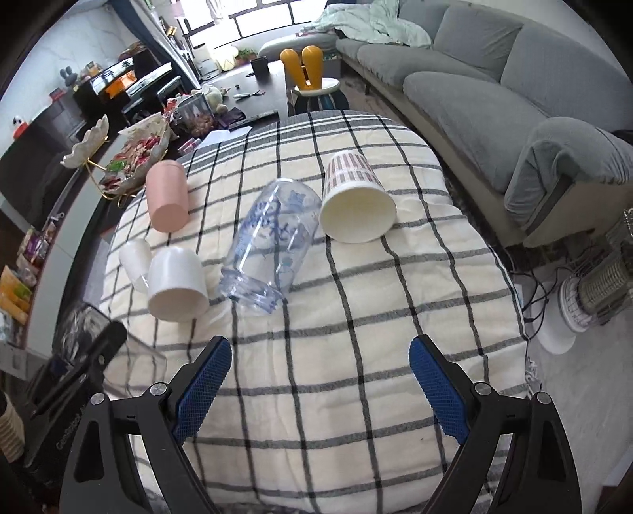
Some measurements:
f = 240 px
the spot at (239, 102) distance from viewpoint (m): 0.752
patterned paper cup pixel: (354, 202)
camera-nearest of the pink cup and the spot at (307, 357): spot at (307, 357)
